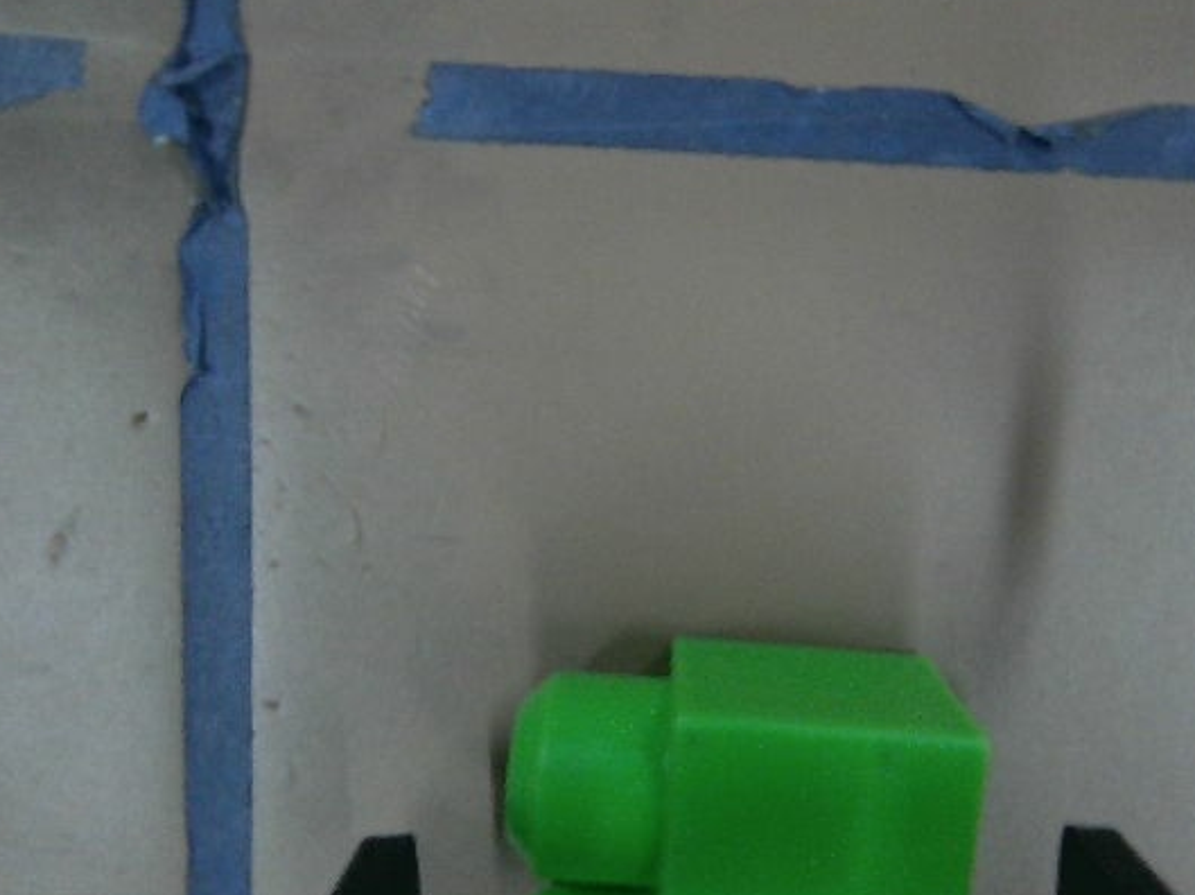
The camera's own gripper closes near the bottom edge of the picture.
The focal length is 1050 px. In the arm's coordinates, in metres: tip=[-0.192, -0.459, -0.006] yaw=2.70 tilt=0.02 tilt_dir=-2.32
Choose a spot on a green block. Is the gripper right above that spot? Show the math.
Green block: pixel (748, 828)
Going straight down, the gripper lands at: (732, 855)
Gap right in the picture ~ 0.000 m
Gap up in the picture ~ 0.019 m
Picture right, in the arm's axes = (cos(yaw), sin(yaw)) = (cos(2.70), sin(2.70)) = (-0.904, 0.427)
Picture up, in the arm's axes = (-sin(yaw), cos(yaw)) = (-0.427, -0.904)
Move = gap right * picture right + gap up * picture up = 0.000 * (-0.904, 0.427) + 0.019 * (-0.427, -0.904) = (-0.008, -0.017) m
Target = tip + move = (-0.192, -0.459) + (-0.008, -0.017) = (-0.200, -0.476) m
Length of the move = sqrt((-0.008)**2 + (-0.017)**2) = 0.019 m
Lined up (within 0.02 m)? 0.019 < 0.02, so yes
